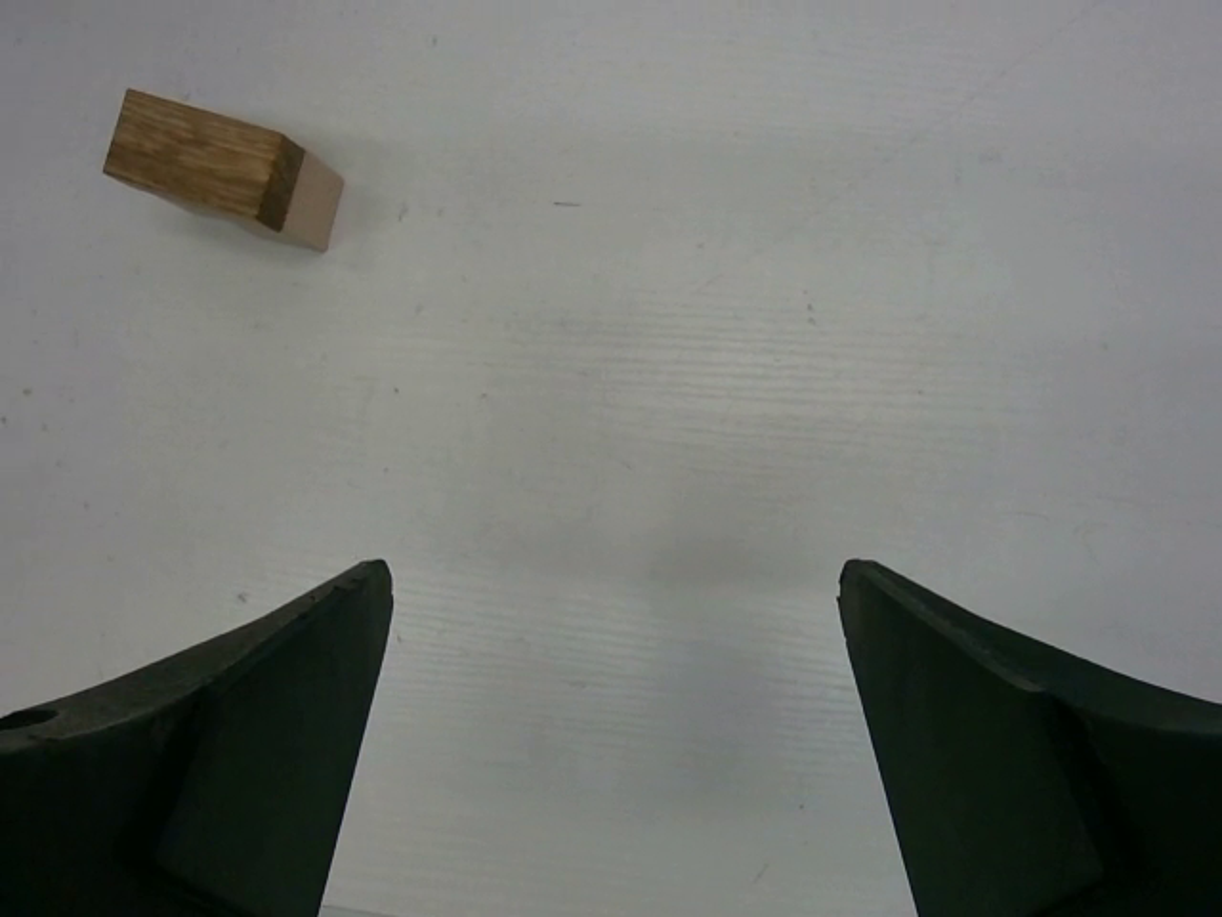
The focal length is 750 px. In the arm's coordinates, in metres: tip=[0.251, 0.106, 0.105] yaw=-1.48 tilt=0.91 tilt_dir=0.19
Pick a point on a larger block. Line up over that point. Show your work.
Larger block: pixel (222, 170)
Where the gripper would land: (663, 530)
Error right in the image ≈ -0.139 m
Error up in the image ≈ 0.117 m
Image right, in the arm's axes = (cos(yaw), sin(yaw)) = (cos(-1.48), sin(-1.48)) = (0.091, -0.996)
Image up, in the arm's axes = (-sin(yaw), cos(yaw)) = (0.996, 0.091)
Move = error right × image right + error up × image up = -0.139 × (0.091, -0.996) + 0.117 × (0.996, 0.091) = (0.104, 0.149) m
New position = tip + move = (0.251, 0.106) + (0.104, 0.149) = (0.355, 0.255) m
Distance to move = √(0.104² + 0.149²) = 0.182 m
Already lined up (within 0.02 m)? 0.182 ≥ 0.02, so no
